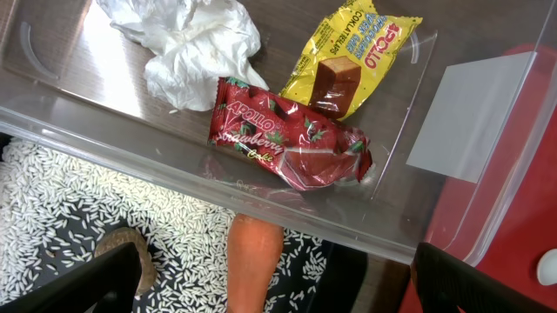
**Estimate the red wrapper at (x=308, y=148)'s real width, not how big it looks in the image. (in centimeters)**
4.9 cm

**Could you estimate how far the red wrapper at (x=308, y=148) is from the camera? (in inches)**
7.3 in

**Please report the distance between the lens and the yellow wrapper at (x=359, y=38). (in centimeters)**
18.6 cm

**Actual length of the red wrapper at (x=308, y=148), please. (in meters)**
0.107 m

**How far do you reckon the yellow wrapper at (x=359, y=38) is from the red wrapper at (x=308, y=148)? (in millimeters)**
80 mm

